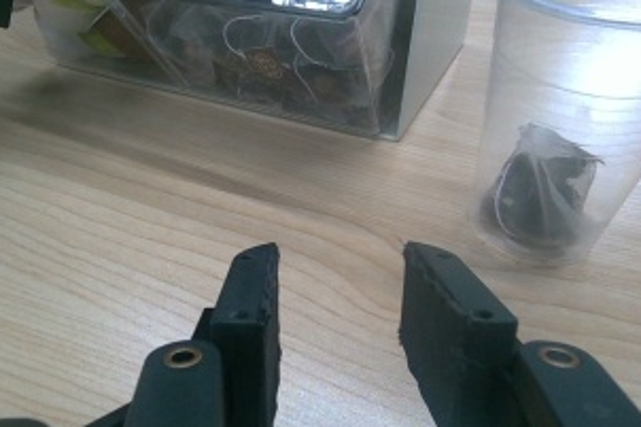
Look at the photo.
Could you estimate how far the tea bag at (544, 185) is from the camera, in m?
0.15 m.

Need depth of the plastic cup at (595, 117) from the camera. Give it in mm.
128 mm.

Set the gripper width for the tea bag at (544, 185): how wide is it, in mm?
28 mm.

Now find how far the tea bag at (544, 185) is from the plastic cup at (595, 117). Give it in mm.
29 mm.

